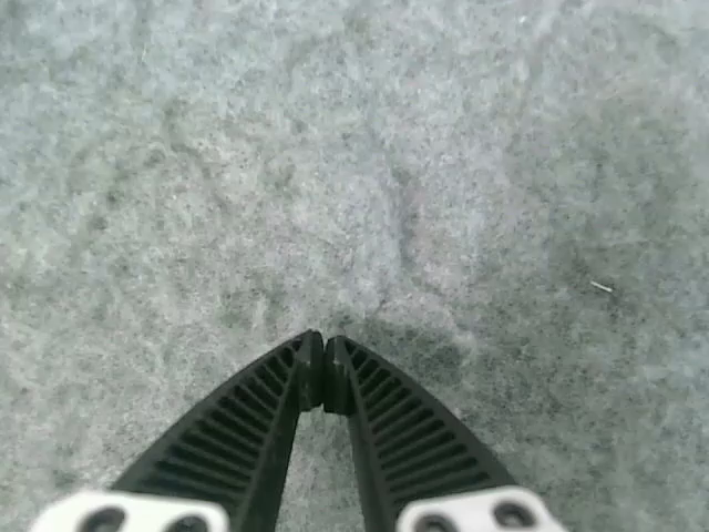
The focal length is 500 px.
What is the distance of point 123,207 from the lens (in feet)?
0.46

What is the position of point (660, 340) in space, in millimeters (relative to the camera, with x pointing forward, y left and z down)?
(136, -84, 21)

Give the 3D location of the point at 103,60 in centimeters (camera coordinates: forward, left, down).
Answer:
(14.4, 7.0, -5.7)

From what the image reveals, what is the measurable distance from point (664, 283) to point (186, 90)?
0.14 metres

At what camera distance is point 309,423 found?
0.14 m

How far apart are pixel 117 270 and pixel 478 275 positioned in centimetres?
9.9

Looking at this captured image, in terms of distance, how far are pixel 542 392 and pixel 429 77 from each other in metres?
0.09

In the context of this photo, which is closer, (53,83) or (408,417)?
(408,417)

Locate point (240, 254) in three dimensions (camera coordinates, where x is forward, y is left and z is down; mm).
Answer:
(139, 30, -2)

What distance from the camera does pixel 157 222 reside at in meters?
0.14

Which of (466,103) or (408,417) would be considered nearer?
(408,417)

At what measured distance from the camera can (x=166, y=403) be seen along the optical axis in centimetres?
13.5

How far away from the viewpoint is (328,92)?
14.2 centimetres

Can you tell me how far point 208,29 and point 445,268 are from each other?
0.10 meters

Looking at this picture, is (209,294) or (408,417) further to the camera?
(209,294)

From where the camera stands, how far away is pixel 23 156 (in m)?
0.14

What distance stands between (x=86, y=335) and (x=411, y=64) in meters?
0.12

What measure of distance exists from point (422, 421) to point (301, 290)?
0.179 ft

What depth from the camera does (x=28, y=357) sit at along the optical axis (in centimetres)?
13.7

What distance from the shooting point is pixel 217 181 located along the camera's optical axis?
14.1 centimetres

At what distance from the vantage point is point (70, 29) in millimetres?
145
